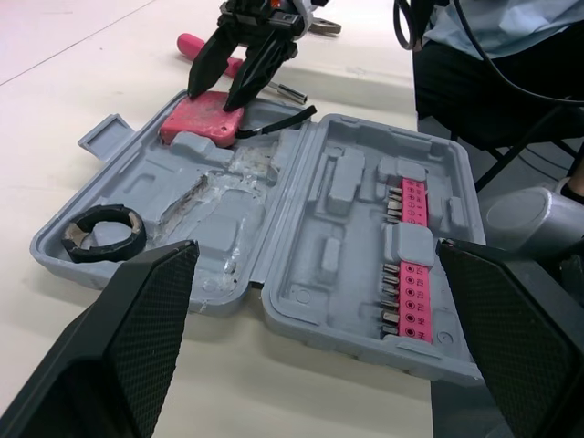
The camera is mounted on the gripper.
Towing the pink handle and the black tape roll away from the lens together, is the black tape roll the trailing one?
yes
In standard image coordinates, where y grows downward, which of the pink handle or the black tape roll has the larger y value?
the black tape roll
Moving straight from the camera at a steady speed, which of the pink handle or the black tape roll would be reached later?
the pink handle
Sliding the pink handle straight sideways out of the frame, which way is the shorter trip, left or right?
left
